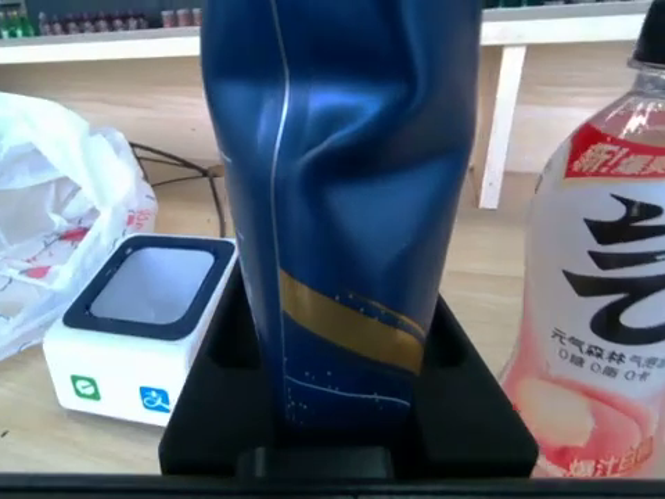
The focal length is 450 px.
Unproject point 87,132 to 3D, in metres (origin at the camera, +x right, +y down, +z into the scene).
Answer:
(-0.242, -0.116, 0.427)

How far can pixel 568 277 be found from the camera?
6.08 inches

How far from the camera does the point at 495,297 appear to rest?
0.35 metres

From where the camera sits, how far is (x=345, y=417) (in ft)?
0.23

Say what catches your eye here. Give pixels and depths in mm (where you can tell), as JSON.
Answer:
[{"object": "scanner box", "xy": [137, 333], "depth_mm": 241}, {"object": "blue pouch", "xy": [341, 208], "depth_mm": 55}, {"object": "clear bottle", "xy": [617, 290]}]

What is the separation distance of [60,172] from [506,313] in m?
0.49

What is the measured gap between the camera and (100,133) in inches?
16.93

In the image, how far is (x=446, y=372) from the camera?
0.08 meters

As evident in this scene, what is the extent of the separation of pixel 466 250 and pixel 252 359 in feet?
1.14

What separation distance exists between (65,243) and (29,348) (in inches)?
6.70

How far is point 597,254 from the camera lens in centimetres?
14.4

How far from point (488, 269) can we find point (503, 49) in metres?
0.19

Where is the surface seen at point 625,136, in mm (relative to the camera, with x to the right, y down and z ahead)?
(83, -32, 138)

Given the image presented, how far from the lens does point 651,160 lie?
0.13 meters

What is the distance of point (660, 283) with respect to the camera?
136 mm

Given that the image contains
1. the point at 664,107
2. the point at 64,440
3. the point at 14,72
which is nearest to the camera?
the point at 664,107

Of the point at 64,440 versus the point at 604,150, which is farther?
the point at 64,440

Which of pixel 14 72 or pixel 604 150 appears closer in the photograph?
pixel 604 150
